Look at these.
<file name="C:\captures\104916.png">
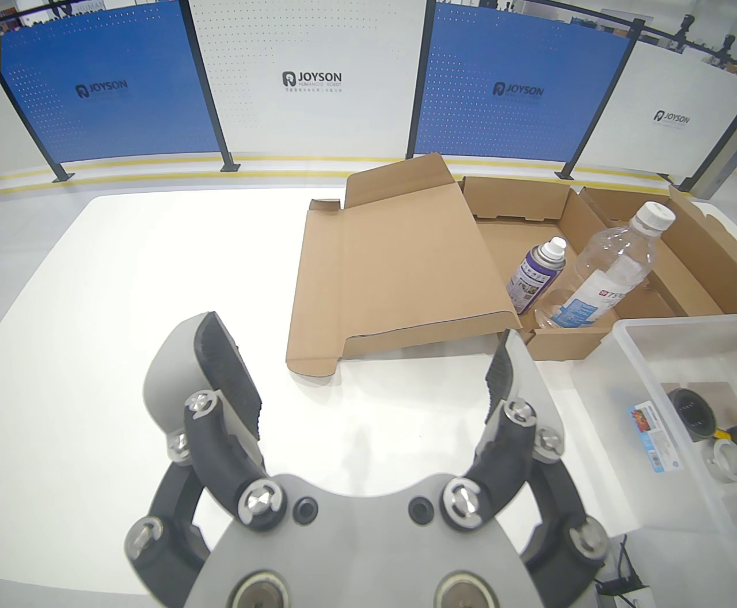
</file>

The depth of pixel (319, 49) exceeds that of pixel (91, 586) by 144 centimetres.
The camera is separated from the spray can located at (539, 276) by 32 centimetres.
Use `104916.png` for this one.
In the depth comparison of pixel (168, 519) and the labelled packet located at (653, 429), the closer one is pixel (168, 519).
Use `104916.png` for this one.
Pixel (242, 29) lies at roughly 153 centimetres from the camera.
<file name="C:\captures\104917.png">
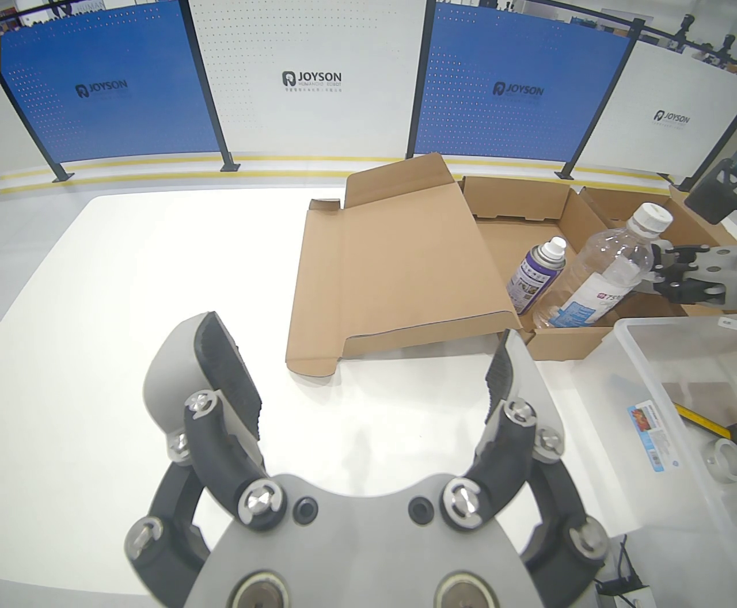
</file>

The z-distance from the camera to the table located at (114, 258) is 42 centimetres.
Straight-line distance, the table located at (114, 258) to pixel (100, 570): 42 centimetres.
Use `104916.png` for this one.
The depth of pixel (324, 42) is 161 centimetres.
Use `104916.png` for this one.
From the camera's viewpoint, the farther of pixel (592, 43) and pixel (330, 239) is pixel (592, 43).
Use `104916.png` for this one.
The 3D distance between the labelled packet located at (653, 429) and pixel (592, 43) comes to 262 centimetres.
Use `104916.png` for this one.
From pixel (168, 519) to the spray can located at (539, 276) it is 38 centimetres.
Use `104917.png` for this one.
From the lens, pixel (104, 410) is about 29 centimetres away.
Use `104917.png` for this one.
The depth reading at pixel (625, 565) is 22 centimetres.
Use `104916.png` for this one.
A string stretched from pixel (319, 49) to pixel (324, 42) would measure 5 centimetres.
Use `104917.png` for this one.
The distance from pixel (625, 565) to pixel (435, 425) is 21 centimetres.
